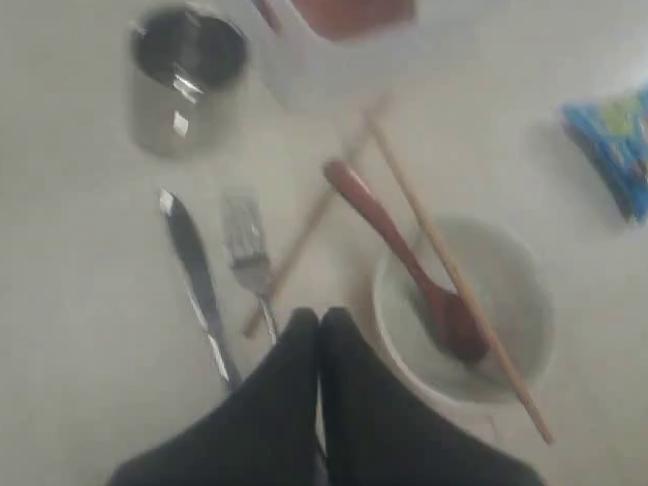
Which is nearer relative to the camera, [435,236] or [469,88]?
[435,236]

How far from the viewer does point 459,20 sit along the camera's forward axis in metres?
0.39

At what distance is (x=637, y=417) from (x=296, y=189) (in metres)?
0.29

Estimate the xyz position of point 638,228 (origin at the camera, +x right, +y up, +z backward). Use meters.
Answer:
(0.273, 0.013, -0.447)

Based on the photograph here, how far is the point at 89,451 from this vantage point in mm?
260

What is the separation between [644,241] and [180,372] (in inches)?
15.56

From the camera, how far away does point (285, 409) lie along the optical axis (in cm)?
7.3

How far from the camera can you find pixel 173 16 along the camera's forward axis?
0.28 meters

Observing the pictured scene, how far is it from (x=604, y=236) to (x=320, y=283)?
25.8 centimetres

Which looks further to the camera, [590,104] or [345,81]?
[590,104]

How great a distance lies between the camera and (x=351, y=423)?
70mm

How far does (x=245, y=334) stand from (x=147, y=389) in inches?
2.33

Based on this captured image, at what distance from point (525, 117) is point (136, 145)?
0.33 m

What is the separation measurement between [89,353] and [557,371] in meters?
0.30

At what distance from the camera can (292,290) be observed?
323 millimetres

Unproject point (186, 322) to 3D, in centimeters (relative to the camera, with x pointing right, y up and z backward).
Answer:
(-7.9, -4.5, -29.6)

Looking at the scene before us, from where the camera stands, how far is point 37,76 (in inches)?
12.81

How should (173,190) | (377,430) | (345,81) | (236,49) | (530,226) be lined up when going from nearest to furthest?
(377,430)
(236,49)
(173,190)
(345,81)
(530,226)

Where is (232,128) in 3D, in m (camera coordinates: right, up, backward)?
(-0.065, 0.080, -0.354)

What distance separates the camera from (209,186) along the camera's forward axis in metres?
0.33

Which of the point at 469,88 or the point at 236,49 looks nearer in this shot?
the point at 236,49

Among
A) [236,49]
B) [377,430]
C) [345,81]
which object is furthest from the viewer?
[345,81]

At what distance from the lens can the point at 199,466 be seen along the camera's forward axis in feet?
0.18
